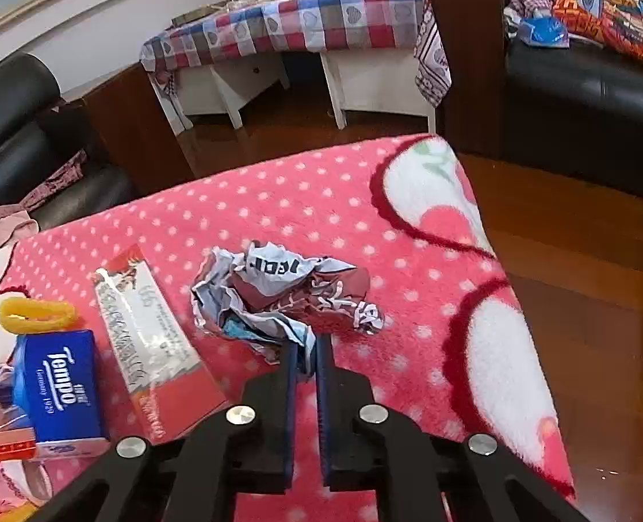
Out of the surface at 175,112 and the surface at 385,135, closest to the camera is the surface at 385,135.
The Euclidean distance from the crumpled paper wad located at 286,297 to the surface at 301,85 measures 1851 mm.
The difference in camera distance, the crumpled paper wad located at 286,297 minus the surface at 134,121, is -583 mm.
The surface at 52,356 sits 152 mm from the camera.
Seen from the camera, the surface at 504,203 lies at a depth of 861 mm.
